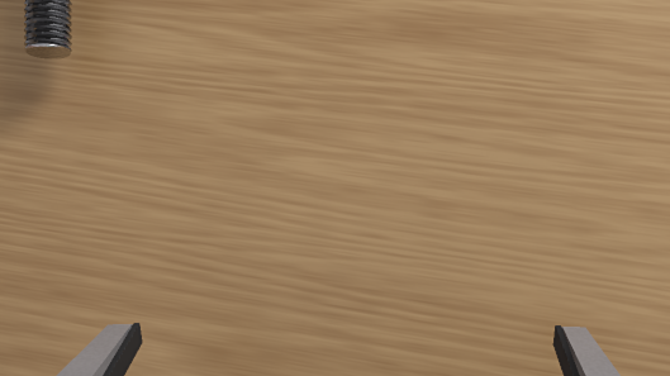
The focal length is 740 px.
please estimate depth for the bolt
(A) 14.0 centimeters
(B) 9.9 centimeters
(C) 19.9 centimeters
(C)

Could you tell me the side and height adjustment to line the gripper up with the bolt?
(A) left by 8.3 centimeters and up by 6.8 centimeters
(B) right by 8.3 centimeters and up by 6.8 centimeters
(C) right by 8.3 centimeters and down by 6.8 centimeters
(D) left by 8.3 centimeters and down by 6.8 centimeters
(A)

How far past the fingertips, in the pointing direction, is the spot at (x=429, y=171)?
(A) 3.5 centimeters
(B) 7.3 centimeters
(A)

Give the lateral move that would center the gripper on the spot at (x=429, y=171).
(A) right by 2.0 centimeters
(B) left by 2.0 centimeters
(A)

In the direction the fingers point, how far is the spot at (x=112, y=96) ahead of the jaws?
(A) 1.2 centimeters
(B) 5.7 centimeters
(C) 2.6 centimeters
(B)

How far apart sideways are the gripper tips and the spot at (x=112, y=96), and in what direction?
(A) right by 6.9 centimeters
(B) left by 6.9 centimeters
(B)

Work out whether, in its camera frame, the gripper shifts up or down to point straight at the spot at (x=429, y=171).
(A) down
(B) up
(B)

